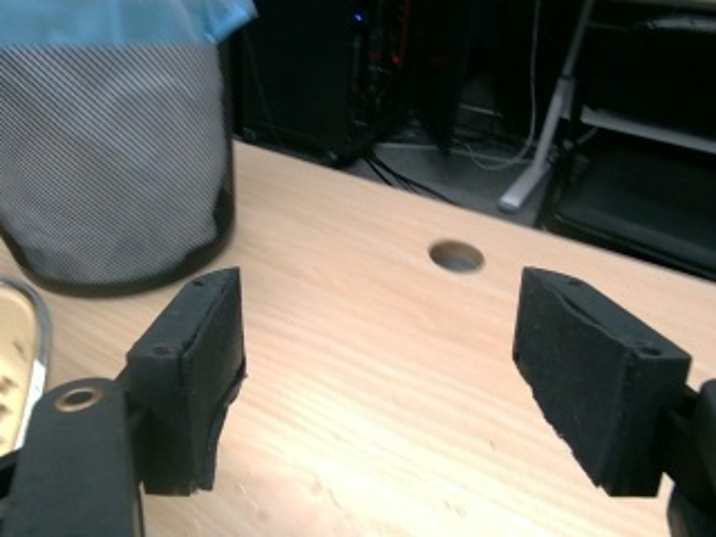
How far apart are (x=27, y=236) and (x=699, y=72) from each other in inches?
59.34

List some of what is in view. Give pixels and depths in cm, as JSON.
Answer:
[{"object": "bin", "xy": [88, 157], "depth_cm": 30.6}]

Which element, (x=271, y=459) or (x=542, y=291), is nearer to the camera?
(x=542, y=291)

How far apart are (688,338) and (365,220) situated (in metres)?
0.28

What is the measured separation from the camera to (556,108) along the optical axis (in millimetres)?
1834

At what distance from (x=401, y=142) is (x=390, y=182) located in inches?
14.99

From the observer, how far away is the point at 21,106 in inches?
10.82

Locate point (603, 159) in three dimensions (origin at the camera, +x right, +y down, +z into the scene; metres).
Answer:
(0.588, -0.261, 1.192)

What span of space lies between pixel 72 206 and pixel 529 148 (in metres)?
2.03

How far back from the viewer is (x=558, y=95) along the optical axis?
1.82m

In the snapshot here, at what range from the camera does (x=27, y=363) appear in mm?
176

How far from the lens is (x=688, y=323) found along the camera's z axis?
0.39 metres

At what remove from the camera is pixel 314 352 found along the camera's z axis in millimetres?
339

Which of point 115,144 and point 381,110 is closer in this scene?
point 115,144

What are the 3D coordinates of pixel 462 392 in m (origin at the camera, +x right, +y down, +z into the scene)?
(0.068, 0.081, 0.321)

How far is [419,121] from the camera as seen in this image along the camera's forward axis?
213.4 centimetres

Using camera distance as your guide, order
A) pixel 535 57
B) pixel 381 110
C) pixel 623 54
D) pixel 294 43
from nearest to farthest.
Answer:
pixel 623 54 < pixel 294 43 < pixel 535 57 < pixel 381 110

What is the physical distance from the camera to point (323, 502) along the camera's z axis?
256mm
